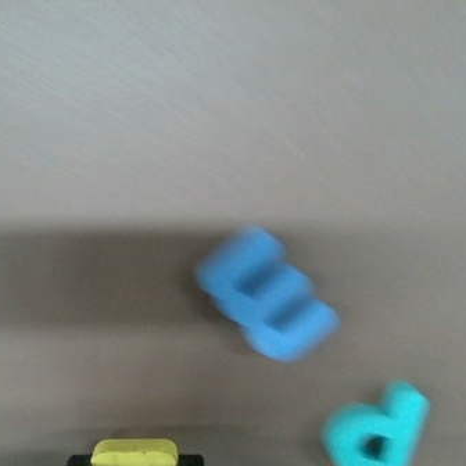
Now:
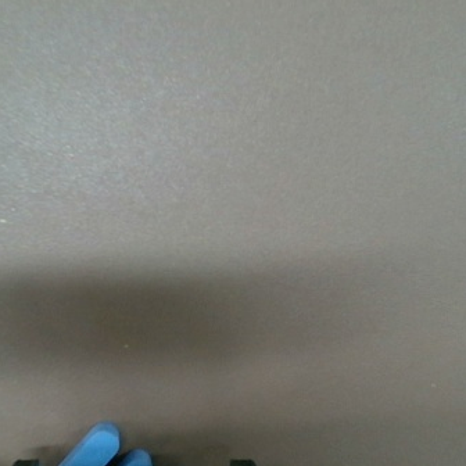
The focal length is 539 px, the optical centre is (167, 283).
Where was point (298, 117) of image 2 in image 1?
out of view
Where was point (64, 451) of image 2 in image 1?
[214, 252]
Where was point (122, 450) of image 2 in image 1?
[273, 260]
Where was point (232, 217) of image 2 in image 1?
[433, 18]
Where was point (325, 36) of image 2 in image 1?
out of view
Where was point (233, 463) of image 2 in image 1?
on the gripper
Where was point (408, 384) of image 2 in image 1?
out of view
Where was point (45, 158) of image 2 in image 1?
out of view
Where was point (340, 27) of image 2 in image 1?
out of view
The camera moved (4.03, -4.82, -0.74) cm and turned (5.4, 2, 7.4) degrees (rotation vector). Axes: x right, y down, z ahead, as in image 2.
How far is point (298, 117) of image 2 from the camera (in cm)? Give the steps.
Match in image 1: out of view, so can't triangulate
Depth ~ 16.5 cm
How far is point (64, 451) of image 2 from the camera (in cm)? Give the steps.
Match in image 1: (214, 252)
Lens distortion: small
With the camera's turn undone = (214, 252) rotated by (-5.4, -2, -7.4) degrees = (194, 298)
Shift in y = 298 - 451 = -153 px
Pixels from centre = 298 - 283 = 15 px
Depth = (focal length * move down - pixels from centre * move ahead) / shift = (539 * (-4.82) - 15 * (-0.74)) / (-153) = (-2597.98 - (-11.1)) / (-153) = -2586.88 / (-153) = 16.9 cm
